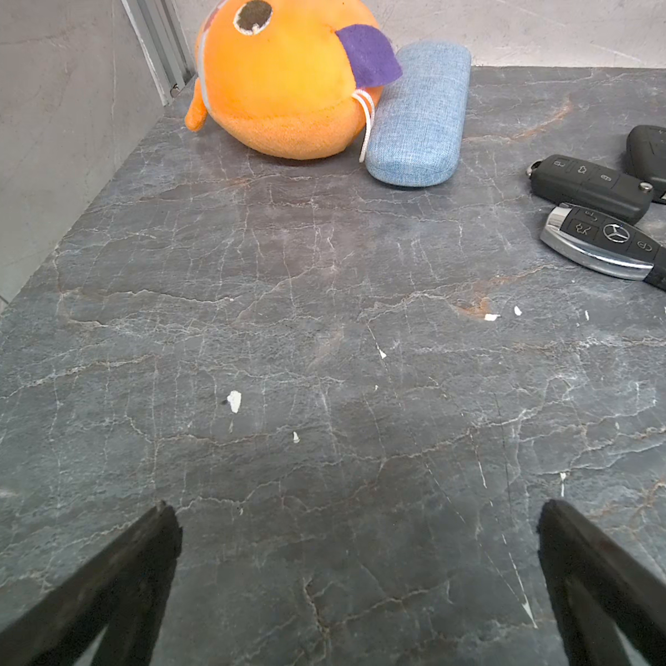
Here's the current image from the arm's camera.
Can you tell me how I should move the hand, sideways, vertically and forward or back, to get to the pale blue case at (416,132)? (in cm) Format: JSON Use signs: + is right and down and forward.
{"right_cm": 3.6, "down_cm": -8.0, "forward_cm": 18.9}
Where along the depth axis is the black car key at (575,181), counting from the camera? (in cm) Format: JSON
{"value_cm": 21.8}
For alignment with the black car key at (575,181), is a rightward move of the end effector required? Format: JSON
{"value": true}
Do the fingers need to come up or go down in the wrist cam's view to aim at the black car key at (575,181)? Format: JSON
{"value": "up"}
